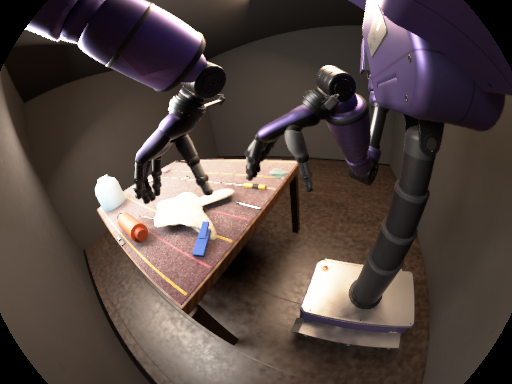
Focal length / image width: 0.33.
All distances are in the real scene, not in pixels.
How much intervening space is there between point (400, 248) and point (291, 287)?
0.892m

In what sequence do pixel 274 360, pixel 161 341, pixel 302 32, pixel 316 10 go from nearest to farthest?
pixel 274 360 < pixel 161 341 < pixel 316 10 < pixel 302 32

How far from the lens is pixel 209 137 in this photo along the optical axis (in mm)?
4113

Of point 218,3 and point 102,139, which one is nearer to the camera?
point 218,3

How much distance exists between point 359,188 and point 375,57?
2085 millimetres

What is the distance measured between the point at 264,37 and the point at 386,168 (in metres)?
3.365

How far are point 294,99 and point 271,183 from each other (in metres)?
2.605

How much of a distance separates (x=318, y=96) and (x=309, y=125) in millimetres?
80

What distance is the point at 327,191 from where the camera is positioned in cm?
213.6

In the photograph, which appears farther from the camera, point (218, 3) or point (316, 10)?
point (316, 10)

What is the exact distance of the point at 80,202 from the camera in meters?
1.669

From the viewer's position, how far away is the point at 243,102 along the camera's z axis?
3.387 metres

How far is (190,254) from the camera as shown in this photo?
1.972ft

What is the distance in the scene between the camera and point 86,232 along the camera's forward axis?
1757 mm

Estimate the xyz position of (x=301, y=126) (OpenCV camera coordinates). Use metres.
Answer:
(0.116, -0.167, 0.404)

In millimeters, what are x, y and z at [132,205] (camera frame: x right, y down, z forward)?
(-965, 105, 1088)

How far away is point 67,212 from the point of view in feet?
4.766

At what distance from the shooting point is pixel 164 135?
328 mm

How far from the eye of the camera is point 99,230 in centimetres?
198.2

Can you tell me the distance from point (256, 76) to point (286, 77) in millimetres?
645

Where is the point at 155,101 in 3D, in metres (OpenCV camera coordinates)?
(-1.983, -1.786, 2.630)

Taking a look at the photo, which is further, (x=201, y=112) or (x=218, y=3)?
(x=218, y=3)

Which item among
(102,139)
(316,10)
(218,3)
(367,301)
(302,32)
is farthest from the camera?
(302,32)
